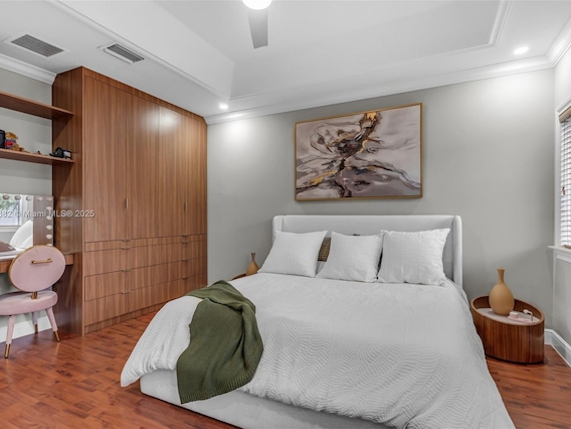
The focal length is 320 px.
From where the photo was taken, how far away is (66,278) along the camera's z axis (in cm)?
338

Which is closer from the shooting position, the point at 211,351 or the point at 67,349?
the point at 211,351

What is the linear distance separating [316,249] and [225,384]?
1833 millimetres

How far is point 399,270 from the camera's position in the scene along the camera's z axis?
9.30ft

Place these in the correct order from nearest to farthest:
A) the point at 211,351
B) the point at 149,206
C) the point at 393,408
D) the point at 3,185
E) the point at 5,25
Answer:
1. the point at 393,408
2. the point at 211,351
3. the point at 5,25
4. the point at 3,185
5. the point at 149,206

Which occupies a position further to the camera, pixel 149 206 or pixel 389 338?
pixel 149 206

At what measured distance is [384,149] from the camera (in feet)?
11.8

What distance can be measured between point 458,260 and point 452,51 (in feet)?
6.30

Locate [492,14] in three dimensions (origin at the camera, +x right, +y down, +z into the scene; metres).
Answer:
(1.65, -1.59, 2.57)

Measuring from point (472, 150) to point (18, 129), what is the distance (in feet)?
15.0

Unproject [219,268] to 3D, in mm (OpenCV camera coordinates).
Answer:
(-962, 786, 4717)

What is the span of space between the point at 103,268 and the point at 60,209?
2.47ft

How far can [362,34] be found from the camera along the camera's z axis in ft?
10.1

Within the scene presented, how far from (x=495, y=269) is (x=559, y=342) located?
753mm

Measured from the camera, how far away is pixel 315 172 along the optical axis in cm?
401

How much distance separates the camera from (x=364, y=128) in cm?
371

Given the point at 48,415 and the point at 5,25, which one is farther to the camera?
the point at 5,25

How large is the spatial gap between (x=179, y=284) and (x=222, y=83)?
265 cm

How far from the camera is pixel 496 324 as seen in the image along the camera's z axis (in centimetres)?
260

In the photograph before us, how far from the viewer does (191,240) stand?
15.0ft

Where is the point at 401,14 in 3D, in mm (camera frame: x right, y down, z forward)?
(1028, -1766, 2847)

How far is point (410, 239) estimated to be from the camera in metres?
2.97

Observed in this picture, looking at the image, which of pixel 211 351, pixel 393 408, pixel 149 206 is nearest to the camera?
pixel 393 408
